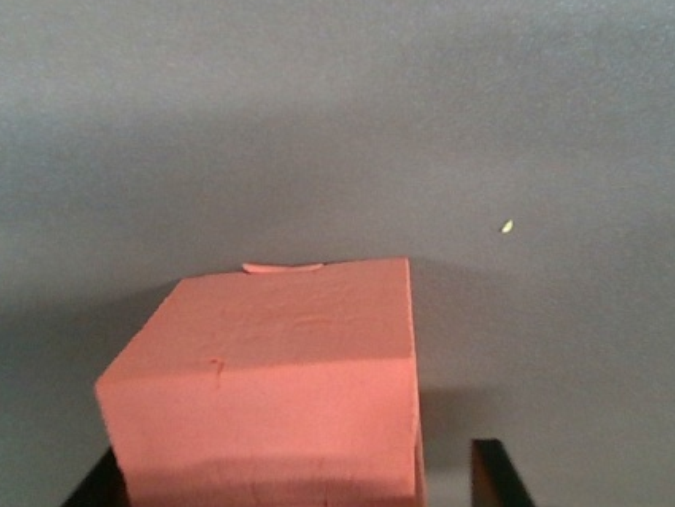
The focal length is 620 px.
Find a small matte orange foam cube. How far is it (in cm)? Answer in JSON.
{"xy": [261, 399], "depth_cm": 11.5}
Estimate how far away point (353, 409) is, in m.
0.114
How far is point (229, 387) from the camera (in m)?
0.115
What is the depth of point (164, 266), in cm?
16.7
